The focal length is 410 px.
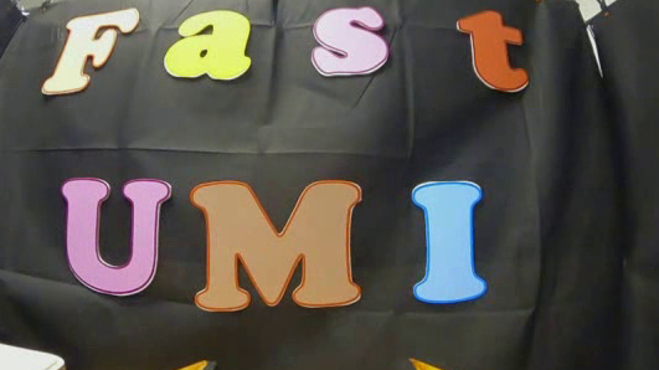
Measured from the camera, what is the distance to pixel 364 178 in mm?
878

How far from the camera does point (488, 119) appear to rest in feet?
3.193

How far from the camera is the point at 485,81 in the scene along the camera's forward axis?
1.029m

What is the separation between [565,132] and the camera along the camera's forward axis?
94.6 cm

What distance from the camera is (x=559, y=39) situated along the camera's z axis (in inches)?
43.58

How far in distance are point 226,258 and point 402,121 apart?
1.746ft

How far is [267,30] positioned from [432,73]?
466 millimetres

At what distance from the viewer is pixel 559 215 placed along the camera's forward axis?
0.864 metres

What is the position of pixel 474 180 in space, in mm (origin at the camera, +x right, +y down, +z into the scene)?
(335, -17, 898)

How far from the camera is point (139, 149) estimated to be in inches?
33.98

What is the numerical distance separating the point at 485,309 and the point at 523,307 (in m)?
0.092

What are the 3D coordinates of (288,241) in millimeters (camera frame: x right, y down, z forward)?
(-82, 129, 818)

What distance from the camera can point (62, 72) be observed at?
858mm

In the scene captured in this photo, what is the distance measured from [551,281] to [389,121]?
568mm

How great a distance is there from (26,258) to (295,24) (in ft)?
3.261

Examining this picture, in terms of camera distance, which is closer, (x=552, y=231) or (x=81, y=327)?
(x=81, y=327)

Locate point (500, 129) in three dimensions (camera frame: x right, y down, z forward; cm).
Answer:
(43.5, -16.6, 96.4)

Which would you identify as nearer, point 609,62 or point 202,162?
point 202,162

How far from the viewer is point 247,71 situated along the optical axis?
988mm

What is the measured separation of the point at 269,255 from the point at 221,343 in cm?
23.6

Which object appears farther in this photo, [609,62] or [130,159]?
[609,62]
